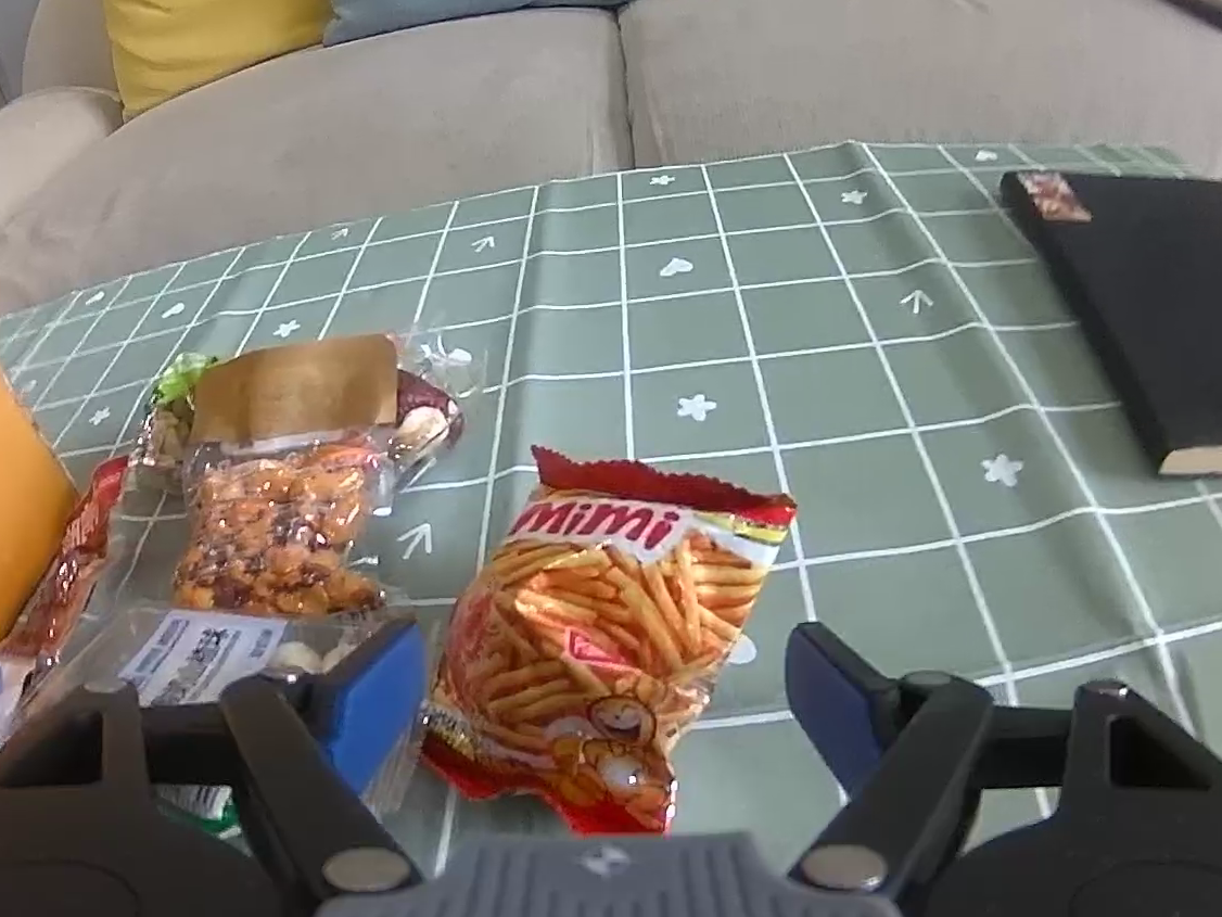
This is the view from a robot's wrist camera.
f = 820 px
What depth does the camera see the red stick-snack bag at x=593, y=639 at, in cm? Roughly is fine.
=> 16 cm.
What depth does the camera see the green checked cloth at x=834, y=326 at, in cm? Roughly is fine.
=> 30 cm.
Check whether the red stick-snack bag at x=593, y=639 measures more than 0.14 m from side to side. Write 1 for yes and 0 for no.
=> 0
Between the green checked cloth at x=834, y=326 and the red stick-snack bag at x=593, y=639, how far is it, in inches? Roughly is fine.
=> 7 in.
